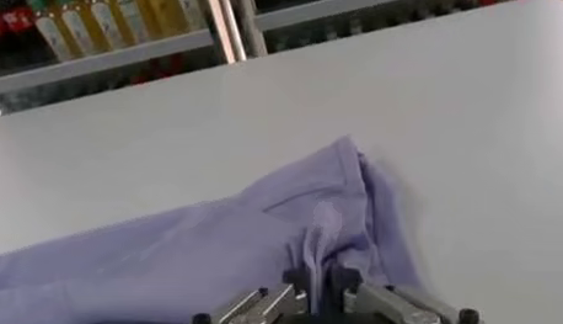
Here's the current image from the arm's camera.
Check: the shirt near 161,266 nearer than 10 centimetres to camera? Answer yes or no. no
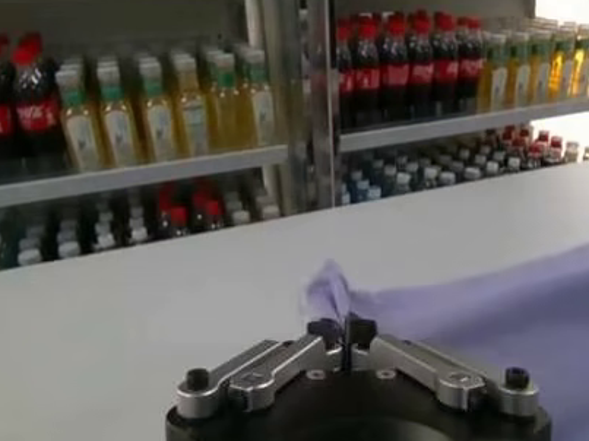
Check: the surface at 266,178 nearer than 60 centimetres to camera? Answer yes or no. no
